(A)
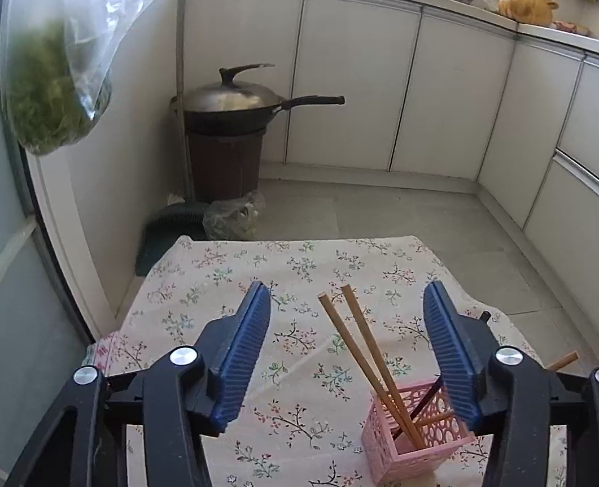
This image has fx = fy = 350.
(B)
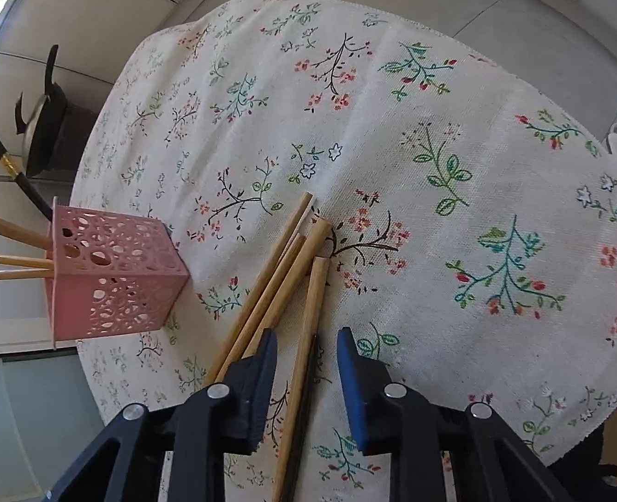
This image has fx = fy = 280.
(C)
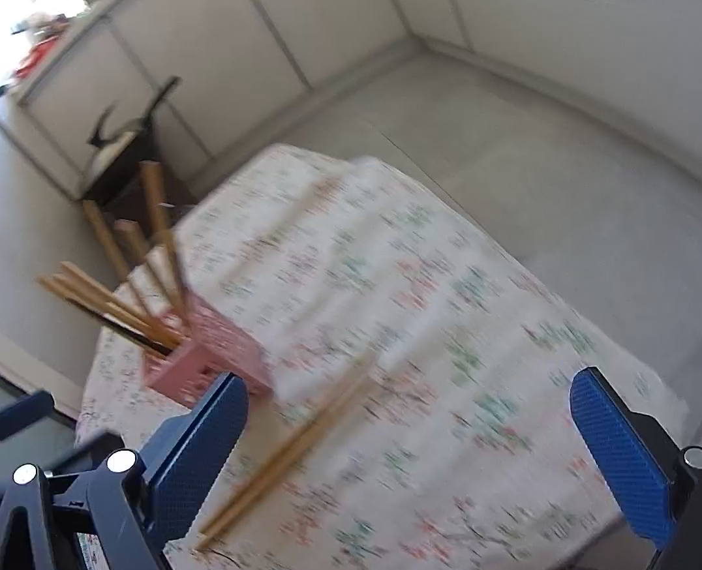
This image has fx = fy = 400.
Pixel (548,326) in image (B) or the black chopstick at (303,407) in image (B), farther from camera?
black chopstick at (303,407) in image (B)
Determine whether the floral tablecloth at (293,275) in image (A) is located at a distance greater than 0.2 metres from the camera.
yes
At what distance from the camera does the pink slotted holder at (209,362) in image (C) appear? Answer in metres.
0.305
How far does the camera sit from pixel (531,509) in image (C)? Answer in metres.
0.202
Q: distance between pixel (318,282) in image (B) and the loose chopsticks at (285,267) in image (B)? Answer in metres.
0.022
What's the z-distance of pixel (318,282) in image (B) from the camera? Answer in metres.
0.137
